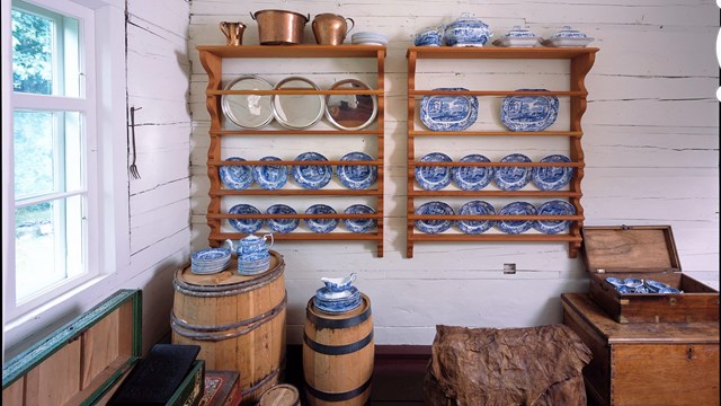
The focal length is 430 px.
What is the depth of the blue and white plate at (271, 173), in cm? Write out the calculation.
Edges: (253, 173), (289, 173)
Real size ≈ 18.0 cm
Size in pixels = 289 - 253 = 36 px
Depth = focal length · real size / size in pixels = 430 · 18.0 / 36 = 215.0 cm
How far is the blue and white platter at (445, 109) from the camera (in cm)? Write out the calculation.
Edges: (419, 109), (478, 109)
Real size ≈ 30.1 cm
Size in pixels = 478 - 419 = 59 px
Depth = focal length · real size / size in pixels = 430 · 30.1 / 59 = 219.4 cm
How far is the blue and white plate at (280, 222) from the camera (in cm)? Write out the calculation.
Edges: (266, 221), (299, 221)
Real size ≈ 17.0 cm
Size in pixels = 299 - 266 = 33 px
Depth = focal length · real size / size in pixels = 430 · 17.0 / 33 = 221.5 cm
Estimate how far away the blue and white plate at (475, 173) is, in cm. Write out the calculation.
Edges: (452, 171), (493, 171)
Real size ≈ 20.7 cm
Size in pixels = 493 - 452 = 41 px
Depth = focal length · real size / size in pixels = 430 · 20.7 / 41 = 217.1 cm
